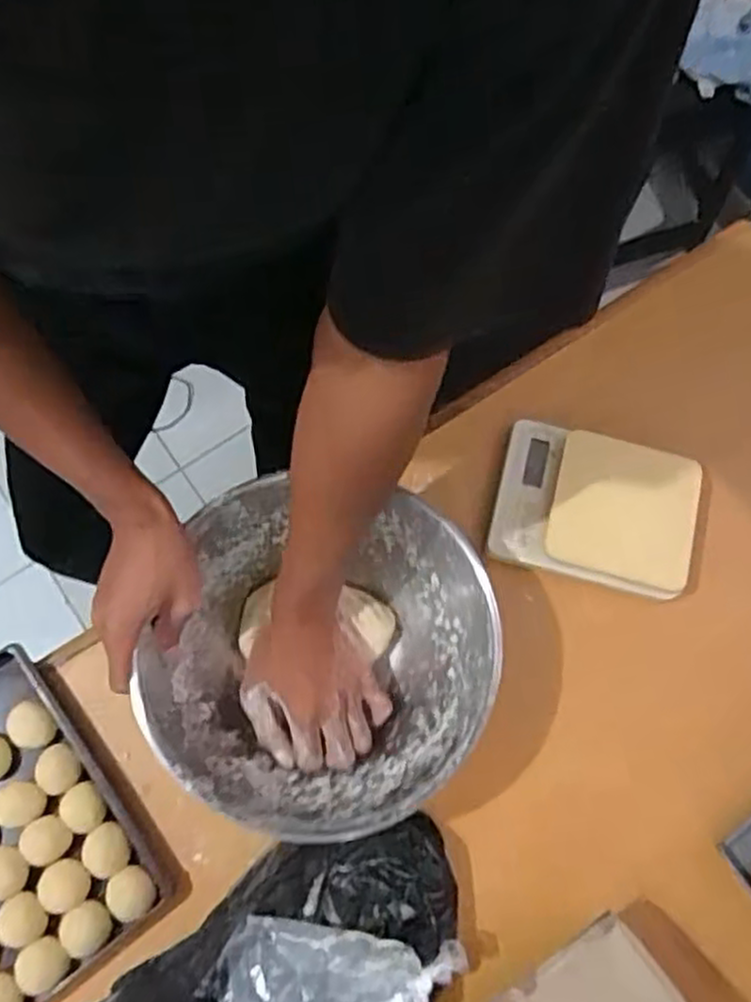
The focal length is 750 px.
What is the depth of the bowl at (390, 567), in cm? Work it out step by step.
Edge pixels: (134, 658), (503, 658)
Actual span ~ 29.0 cm
Apparent span = 503 - 134 = 369 px
Distance from the camera = focal length * actual span / apparent span = 750 * 29.0 / 369 = 58.9 cm
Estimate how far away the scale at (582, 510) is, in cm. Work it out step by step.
Edge pixels: (498, 484), (696, 533)
Actual span ~ 18.5 cm
Apparent span = sqrt((696 - 498)**2 + (533 - 484)**2) = 204 px
Distance from the camera = focal length * actual span / apparent span = 750 * 18.5 / 204 = 68.0 cm
